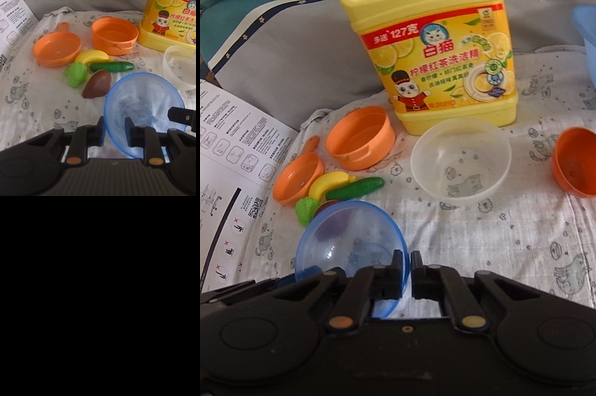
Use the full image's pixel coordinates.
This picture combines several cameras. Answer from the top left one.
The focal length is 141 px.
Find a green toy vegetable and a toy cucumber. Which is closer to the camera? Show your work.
Green toy vegetable: pixel (77, 74), depth ≈ 19.9 cm
Toy cucumber: pixel (112, 66), depth ≈ 23.2 cm
Depths: 19.9 < 23.2
Closer to the camera: green toy vegetable
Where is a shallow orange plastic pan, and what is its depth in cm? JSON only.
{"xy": [56, 49], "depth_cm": 25.0}
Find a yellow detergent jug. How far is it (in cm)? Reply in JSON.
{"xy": [183, 14], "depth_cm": 21.4}
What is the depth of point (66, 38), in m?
0.261
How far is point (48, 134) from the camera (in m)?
0.084
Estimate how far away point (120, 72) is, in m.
0.242
